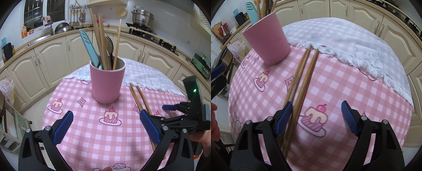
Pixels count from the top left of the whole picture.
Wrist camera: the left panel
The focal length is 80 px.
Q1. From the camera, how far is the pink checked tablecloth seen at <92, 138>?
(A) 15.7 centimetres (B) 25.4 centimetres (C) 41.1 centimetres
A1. A

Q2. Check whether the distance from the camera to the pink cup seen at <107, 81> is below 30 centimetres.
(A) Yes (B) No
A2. A

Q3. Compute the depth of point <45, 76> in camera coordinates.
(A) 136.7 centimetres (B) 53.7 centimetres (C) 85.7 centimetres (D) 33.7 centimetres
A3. C

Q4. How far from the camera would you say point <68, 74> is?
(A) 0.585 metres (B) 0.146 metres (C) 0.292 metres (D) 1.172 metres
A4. D

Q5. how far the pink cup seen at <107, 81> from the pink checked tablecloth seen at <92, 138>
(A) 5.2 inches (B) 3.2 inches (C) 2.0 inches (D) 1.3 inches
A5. A

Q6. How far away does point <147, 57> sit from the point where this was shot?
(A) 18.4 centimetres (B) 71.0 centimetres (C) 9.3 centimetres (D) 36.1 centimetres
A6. B

